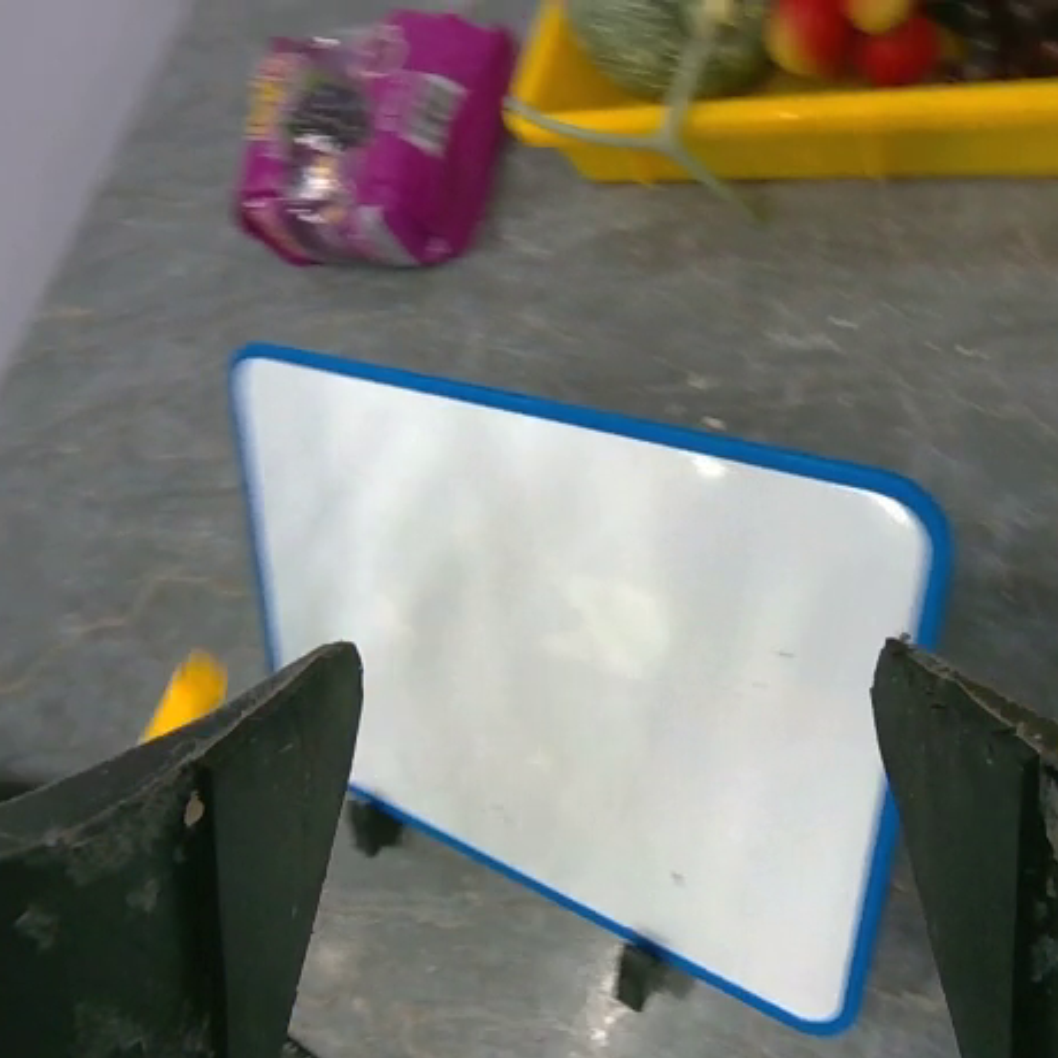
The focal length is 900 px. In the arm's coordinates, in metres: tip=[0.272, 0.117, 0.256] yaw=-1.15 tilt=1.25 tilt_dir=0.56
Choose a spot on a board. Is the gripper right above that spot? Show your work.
Board: at (589, 647)
Going straight down, the gripper lands at: (812, 759)
Gap right in the picture ~ -0.075 m
Gap up in the picture ~ 0.043 m
Picture right, in the arm's axes = (cos(yaw), sin(yaw)) = (cos(-1.15), sin(-1.15)) = (0.408, -0.913)
Picture up, in the arm's axes = (-sin(yaw), cos(yaw)) = (0.913, 0.408)
Move = gap right * picture right + gap up * picture up = -0.075 * (0.408, -0.913) + 0.043 * (0.913, 0.408) = (0.009, 0.086) m
Target = tip + move = (0.272, 0.117) + (0.009, 0.086) = (0.281, 0.203) m
Distance to move = sqrt(0.009**2 + 0.086**2) = 0.086 m
Lined up (within 0.02 m)? 0.086 >= 0.02, so no
